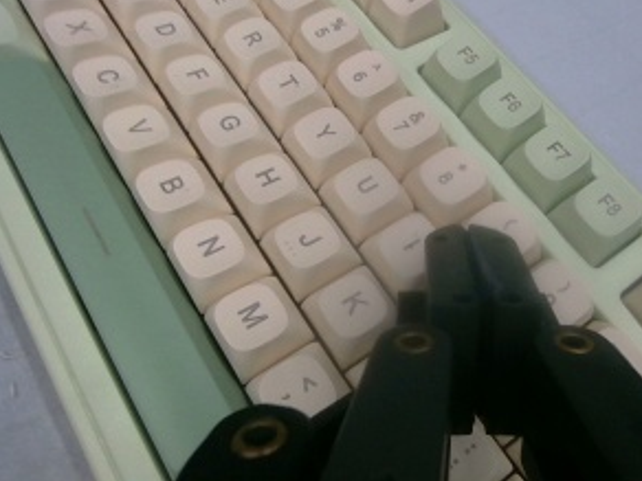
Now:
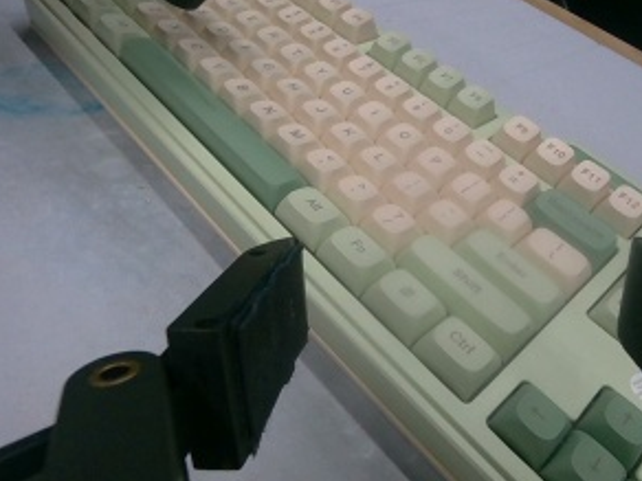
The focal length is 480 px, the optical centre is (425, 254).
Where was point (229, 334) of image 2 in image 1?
on the gripper
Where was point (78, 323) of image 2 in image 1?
out of view
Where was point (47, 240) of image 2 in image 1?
out of view
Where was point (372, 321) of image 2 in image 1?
out of view
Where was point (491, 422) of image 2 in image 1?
out of view
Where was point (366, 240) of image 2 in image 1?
out of view
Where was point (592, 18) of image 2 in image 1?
out of view
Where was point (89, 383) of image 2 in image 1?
on the gripper
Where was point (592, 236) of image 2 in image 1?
out of view
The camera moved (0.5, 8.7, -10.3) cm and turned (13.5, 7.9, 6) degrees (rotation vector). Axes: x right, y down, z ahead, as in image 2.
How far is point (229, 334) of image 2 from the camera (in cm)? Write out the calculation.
In image 1: it moves with the camera, so can't triangulate
Depth ≈ 6.7 cm
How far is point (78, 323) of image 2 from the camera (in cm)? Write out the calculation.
In image 1: out of view, so can't triangulate
Depth ≈ 14.9 cm
